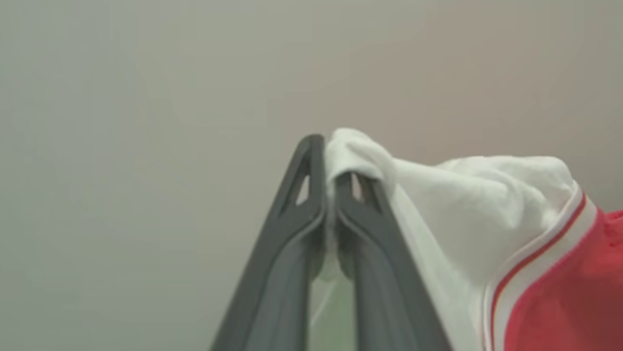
pixel (81, 23) depth estimate:
341 millimetres
pixel (66, 167) depth:
388 millimetres
pixel (28, 127) or pixel (289, 266) nearer camera:
Pixel (289, 266)
pixel (213, 288)/pixel (290, 244) farther from lens:
Pixel (213, 288)
